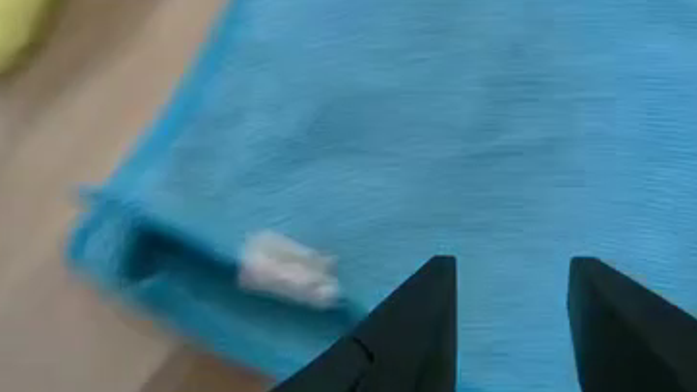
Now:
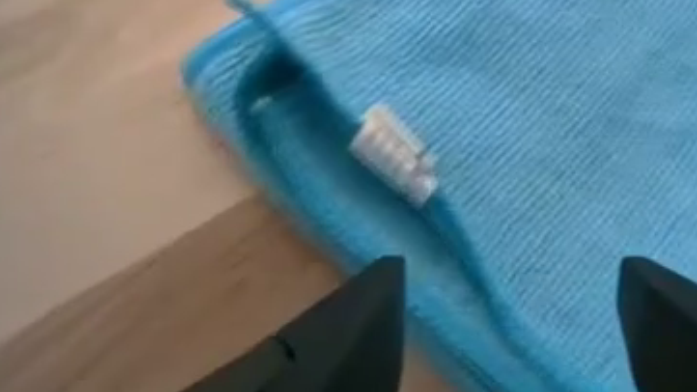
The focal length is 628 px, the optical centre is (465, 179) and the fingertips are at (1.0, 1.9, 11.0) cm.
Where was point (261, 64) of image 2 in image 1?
[132, 240]
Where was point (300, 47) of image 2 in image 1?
[162, 209]
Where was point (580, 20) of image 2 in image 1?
[421, 71]
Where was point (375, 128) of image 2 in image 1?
[258, 255]
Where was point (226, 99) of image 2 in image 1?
[115, 279]
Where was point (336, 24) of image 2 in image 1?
[191, 165]
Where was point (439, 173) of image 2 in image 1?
[335, 274]
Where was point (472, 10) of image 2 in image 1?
[318, 98]
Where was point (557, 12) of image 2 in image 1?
[397, 71]
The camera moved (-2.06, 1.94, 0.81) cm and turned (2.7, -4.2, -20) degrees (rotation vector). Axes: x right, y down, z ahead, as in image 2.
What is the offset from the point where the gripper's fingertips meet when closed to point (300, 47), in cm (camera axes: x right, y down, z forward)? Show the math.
In image 1: (162, 209)
Lens distortion: small
With the camera's turn undone = (162, 209) rotated by (-2.7, 4.2, 20) degrees = (219, 142)
Disparity in y = 142 - 47 = 95 px
Pixels from centre = 142 - 179 = -37 px
Depth = (focal length * move down - pixels from centre * move ahead) / disparity = (628 * 1.94 - (-37) * 0.81) / 95 = (1218.32 - (-29.97)) / 95 = 1248.29 / 95 = 13.1 cm
Right of the camera = (x - centre x) * depth / focal length = (300 - 465) * 13.1 / 628 = -3.4 cm
Down from the camera = (y - centre y) * depth / focal length = (47 - 179) * 13.1 / 628 = -2.8 cm
Offset = (right, down, depth) - fingertips = (-3.4, -2.8, 13.1) - (1.0, 1.9, 11.0) = (-4.4, -4.7, 2.1) cm
Is that point where the fingertips would close? no
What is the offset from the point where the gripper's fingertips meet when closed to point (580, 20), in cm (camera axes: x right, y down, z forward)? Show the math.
In image 1: (421, 71)
Lens distortion: small
With the camera's turn undone = (421, 71) rotated by (-2.7, 4.2, 20) degrees = (501, 100)
Disparity in y = 100 - 20 = 80 px
Pixels from centre = 100 - 179 = -79 px
Depth = (focal length * move down - pixels from centre * move ahead) / disparity = (628 * 1.94 - (-79) * 0.81) / 80 = (1218.32 - (-63.99)) / 80 = 1282.31 / 80 = 16.0 cm
Right of the camera = (x - centre x) * depth / focal length = (580 - 465) * 16.0 / 628 = 2.9 cm
Down from the camera = (y - centre y) * depth / focal length = (20 - 179) * 16.0 / 628 = -4.1 cm
Offset = (right, down, depth) - fingertips = (2.9, -4.1, 16.0) - (1.0, 1.9, 11.0) = (1.9, -6.0, 5.0) cm
Is that point where the fingertips would close? no
